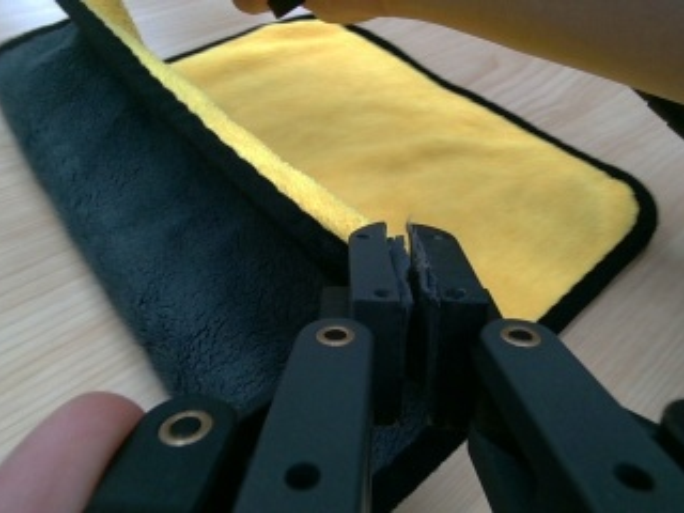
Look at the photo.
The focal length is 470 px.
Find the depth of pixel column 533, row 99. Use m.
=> 0.31 metres.
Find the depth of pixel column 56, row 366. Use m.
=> 0.18 metres.
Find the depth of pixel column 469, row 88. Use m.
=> 0.31 metres.
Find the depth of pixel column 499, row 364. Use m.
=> 0.07 metres.
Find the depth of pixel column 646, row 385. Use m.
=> 0.18 metres.
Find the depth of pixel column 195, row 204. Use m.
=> 0.23 metres.
